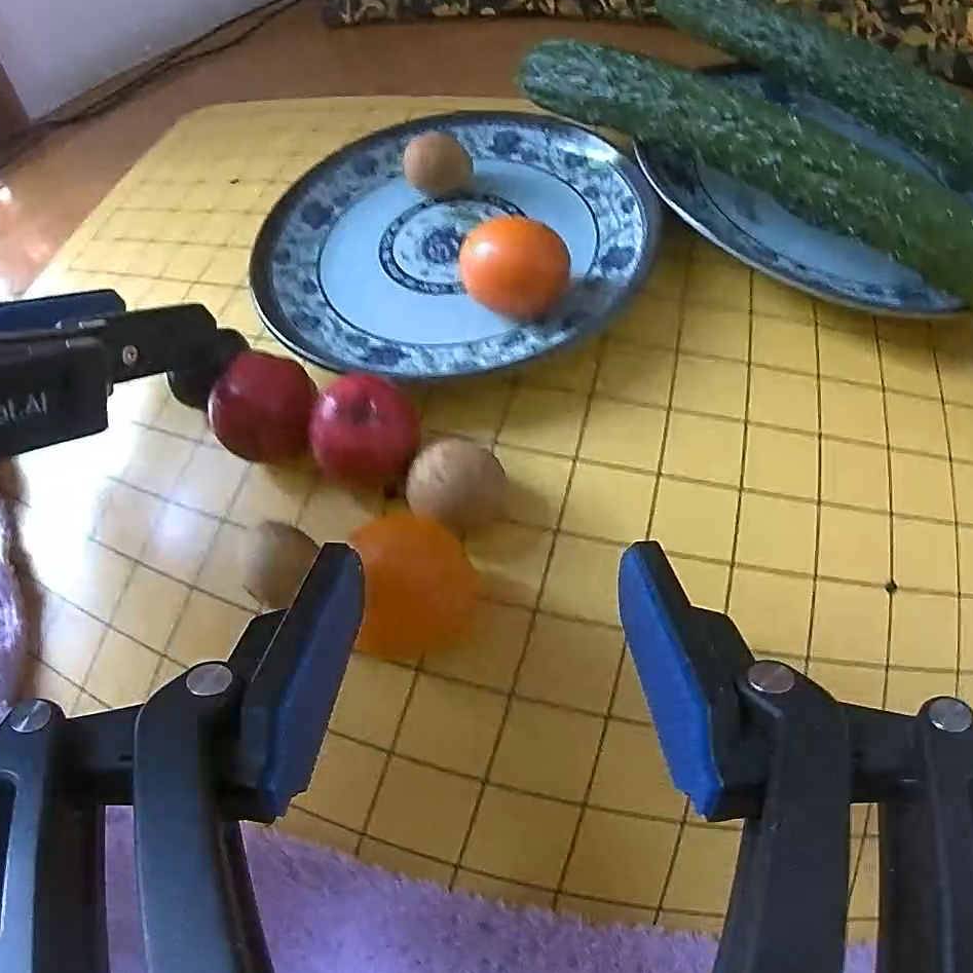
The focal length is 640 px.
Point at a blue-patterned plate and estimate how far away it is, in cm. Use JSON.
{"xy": [352, 271], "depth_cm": 22.1}
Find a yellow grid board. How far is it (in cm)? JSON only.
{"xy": [810, 457], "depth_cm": 16.6}
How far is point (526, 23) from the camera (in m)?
0.363
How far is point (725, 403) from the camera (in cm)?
17.9
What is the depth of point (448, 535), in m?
0.137
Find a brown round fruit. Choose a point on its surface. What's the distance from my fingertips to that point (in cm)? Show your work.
Where the fingertips would meet: pixel (500, 568), depth: about 12.9 cm
Brown round fruit: pixel (455, 481), depth: about 15.1 cm
Forward = object depth - fingertip depth = 15.1 - 12.9 = 2.2 cm
Right of the fingertips: about -1.0 cm
Down from the fingertips: about -1.6 cm
Distance = sqrt(forward^2 + right^2 + down^2) = sqrt(2.2^2 + (-1.0)^2 + (-1.6)^2) = 2.9 cm
